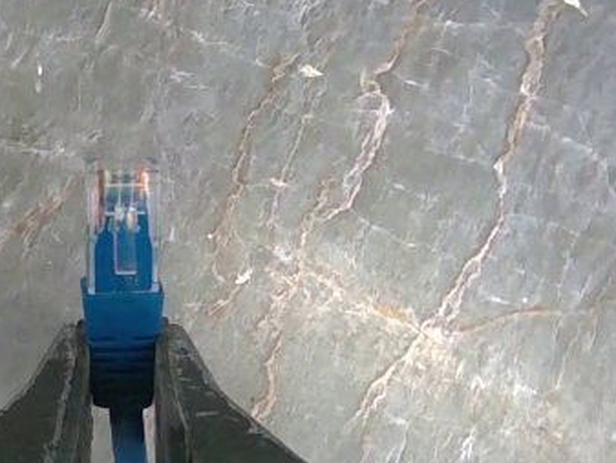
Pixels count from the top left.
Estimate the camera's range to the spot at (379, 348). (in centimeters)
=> 22 centimeters
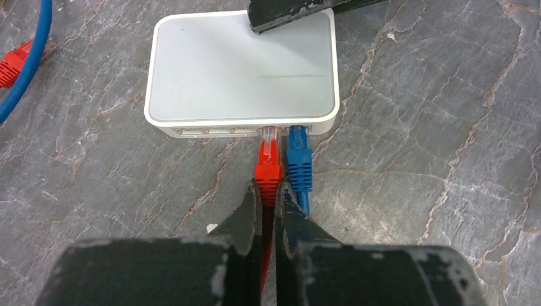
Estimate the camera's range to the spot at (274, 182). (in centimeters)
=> 14 centimeters
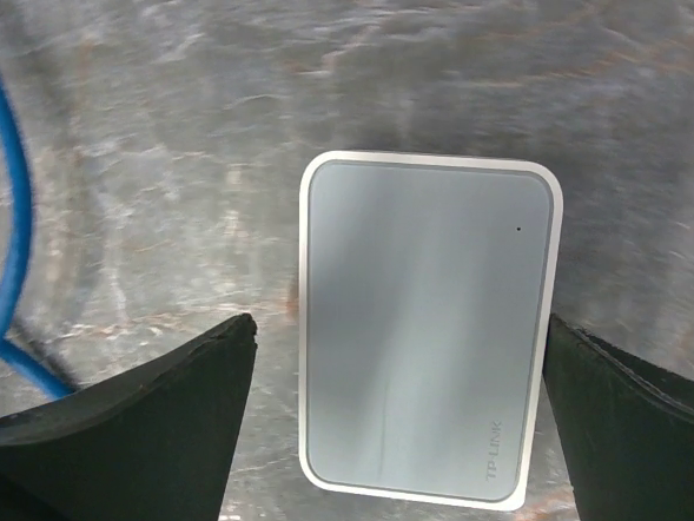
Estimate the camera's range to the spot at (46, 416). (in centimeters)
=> 8 centimeters
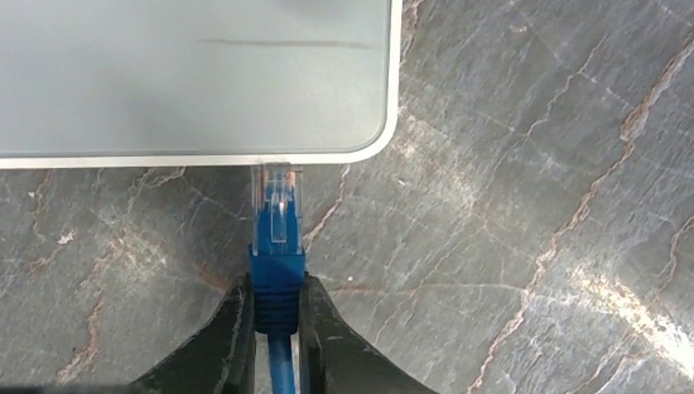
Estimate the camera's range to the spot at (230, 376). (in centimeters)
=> 8 centimeters
